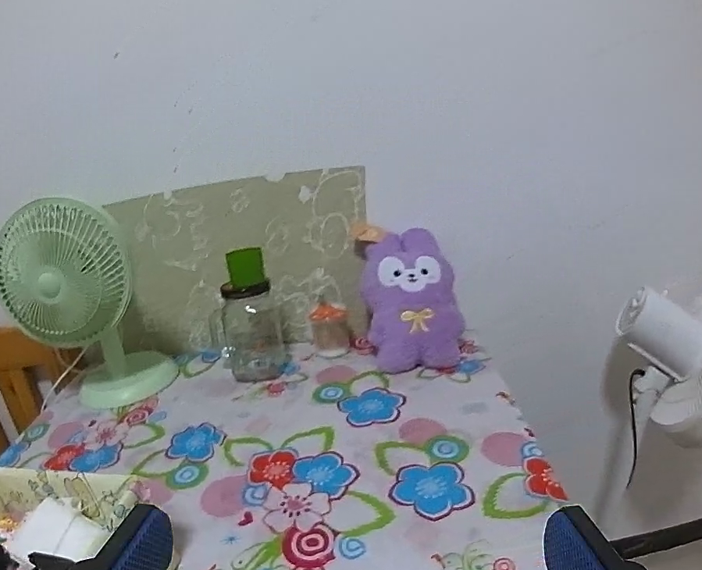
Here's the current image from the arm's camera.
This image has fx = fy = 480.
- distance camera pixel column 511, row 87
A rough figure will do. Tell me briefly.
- The depth is 712 mm.
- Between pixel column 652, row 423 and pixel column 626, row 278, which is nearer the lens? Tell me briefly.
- Going with pixel column 652, row 423.
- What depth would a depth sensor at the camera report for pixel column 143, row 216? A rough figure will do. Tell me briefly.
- I'd estimate 768 mm.
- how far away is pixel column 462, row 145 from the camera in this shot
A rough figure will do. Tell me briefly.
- That's 740 mm.
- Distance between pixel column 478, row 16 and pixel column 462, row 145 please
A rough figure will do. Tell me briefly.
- Roughly 229 mm in a straight line.
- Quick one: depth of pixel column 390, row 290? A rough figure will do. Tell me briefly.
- Looks like 691 mm.
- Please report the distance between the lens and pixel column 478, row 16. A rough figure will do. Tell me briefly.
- Maybe 680 mm.
